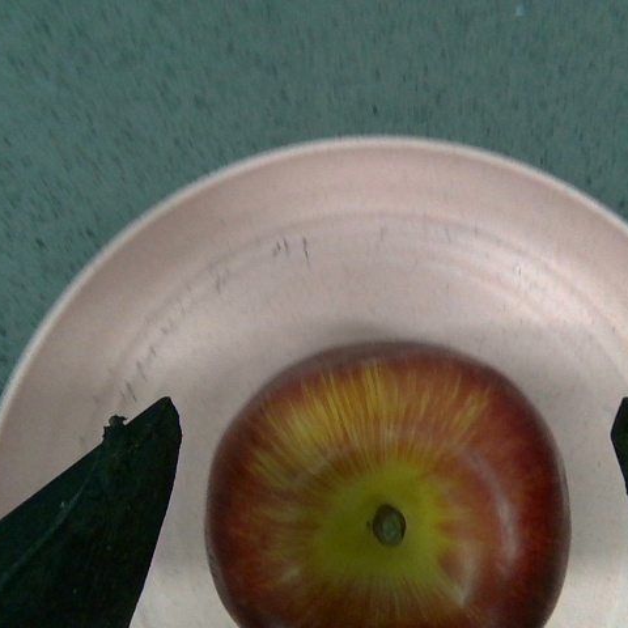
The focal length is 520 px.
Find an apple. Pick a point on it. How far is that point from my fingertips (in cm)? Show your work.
Where the fingertips would meet: pixel (396, 416), depth ≈ 10.2 cm
Apple: pixel (386, 491), depth ≈ 9.4 cm
Forward = object depth - fingertip depth = 9.4 - 10.2 = -0.8 cm
Right of the fingertips ≈ -0.2 cm
Down from the fingertips ≈ 1.2 cm
Distance = √(forward² + right² + down²) = √((-0.8)² + (-0.2)² + 1.2²) = 1.5 cm
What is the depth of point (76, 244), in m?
0.19
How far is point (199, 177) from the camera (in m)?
0.20
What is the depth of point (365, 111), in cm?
20.5
